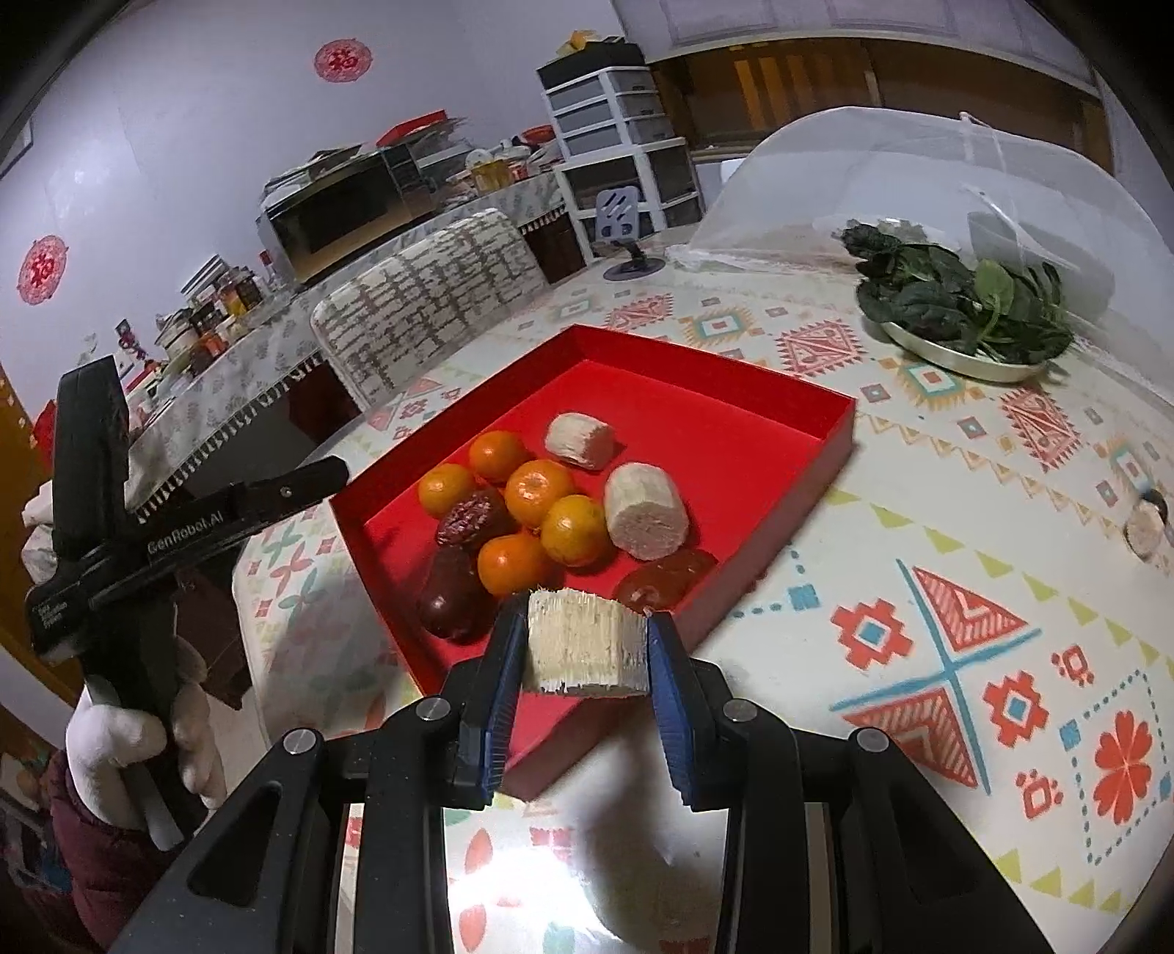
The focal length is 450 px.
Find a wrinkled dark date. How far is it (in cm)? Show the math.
Position in the image: (483, 518)
Edges: (436, 540), (505, 505)
Size in pixels = √((505 - 436)² + (540 - 505)²) = 77 px
Real size ≈ 4.1 cm
Distance = focal length × real size / size in pixels = 450 × 4.1 / 77 = 24.0 cm
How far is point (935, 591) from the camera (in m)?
0.147
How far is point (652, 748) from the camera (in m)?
0.149
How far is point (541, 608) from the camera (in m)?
0.112
